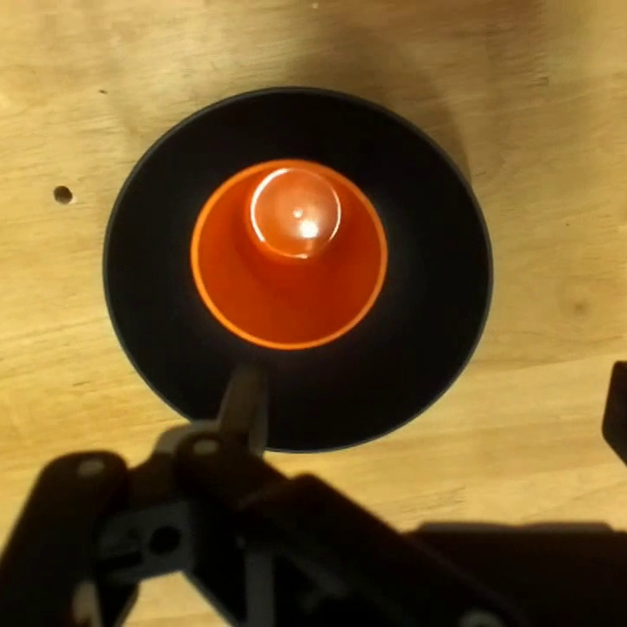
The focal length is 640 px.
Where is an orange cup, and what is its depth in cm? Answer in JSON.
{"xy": [289, 246], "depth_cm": 33.6}
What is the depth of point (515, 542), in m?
0.094
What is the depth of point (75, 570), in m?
0.085
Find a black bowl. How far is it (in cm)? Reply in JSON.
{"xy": [351, 386], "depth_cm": 32.3}
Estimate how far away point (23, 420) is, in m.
0.386
